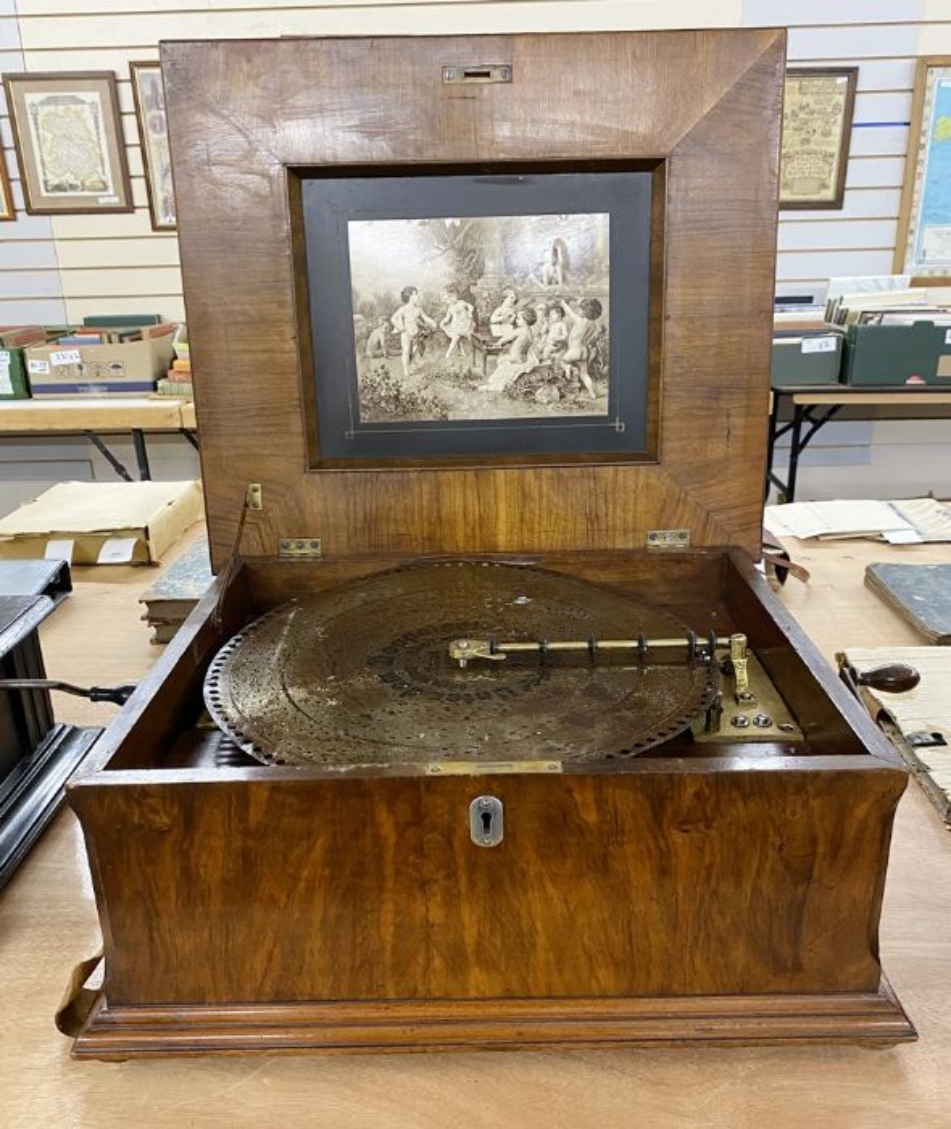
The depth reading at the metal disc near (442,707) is 1.13 m.
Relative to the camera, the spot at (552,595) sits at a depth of 1.31 m.
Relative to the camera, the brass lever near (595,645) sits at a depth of 1.18 m.
